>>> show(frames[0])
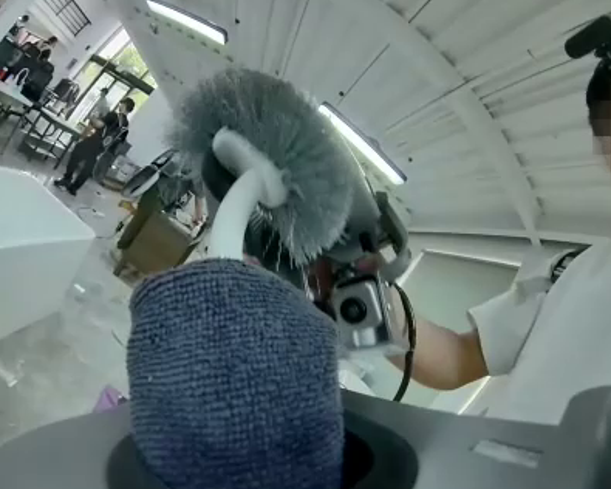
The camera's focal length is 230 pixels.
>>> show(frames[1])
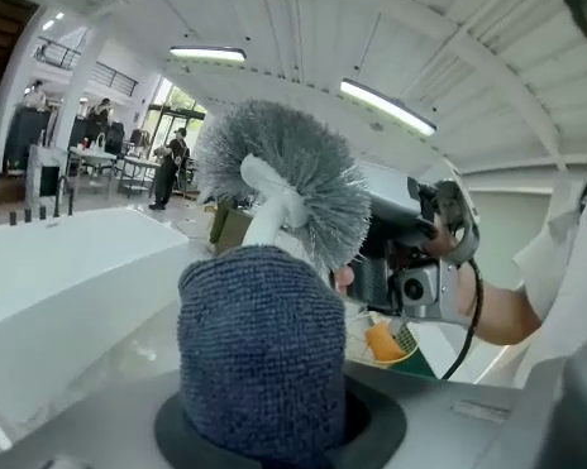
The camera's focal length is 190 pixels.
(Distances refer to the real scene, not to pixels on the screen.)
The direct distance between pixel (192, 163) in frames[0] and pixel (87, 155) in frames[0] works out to 3778 mm.
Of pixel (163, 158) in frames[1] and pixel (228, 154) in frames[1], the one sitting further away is pixel (163, 158) in frames[1].
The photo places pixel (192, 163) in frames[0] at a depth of 117 mm.
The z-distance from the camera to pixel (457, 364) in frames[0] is 286 mm.
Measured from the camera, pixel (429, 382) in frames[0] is 290 mm away.
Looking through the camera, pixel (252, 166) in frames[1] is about 112 mm away.
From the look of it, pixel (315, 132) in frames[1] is 109 mm from the camera.
